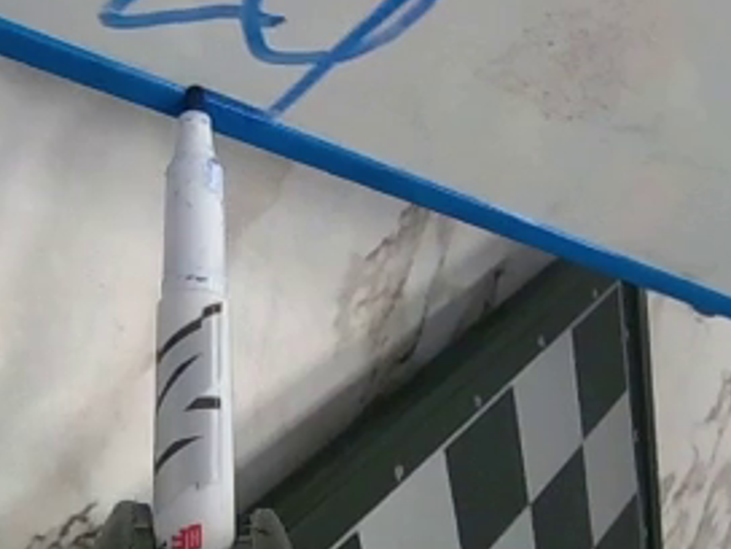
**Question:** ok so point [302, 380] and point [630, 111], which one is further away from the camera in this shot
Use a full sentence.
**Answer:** For point [302, 380] versus point [630, 111], the deeper object is point [302, 380].

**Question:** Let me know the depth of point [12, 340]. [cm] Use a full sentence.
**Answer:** The range from the camera to point [12, 340] is 16.5 centimetres.

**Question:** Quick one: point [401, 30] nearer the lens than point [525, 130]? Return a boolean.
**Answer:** true

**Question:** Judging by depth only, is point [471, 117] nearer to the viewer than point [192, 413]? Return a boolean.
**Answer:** false

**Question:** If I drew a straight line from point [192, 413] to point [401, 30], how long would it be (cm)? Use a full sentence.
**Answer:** The real-world distance between point [192, 413] and point [401, 30] is approximately 5.8 centimetres.

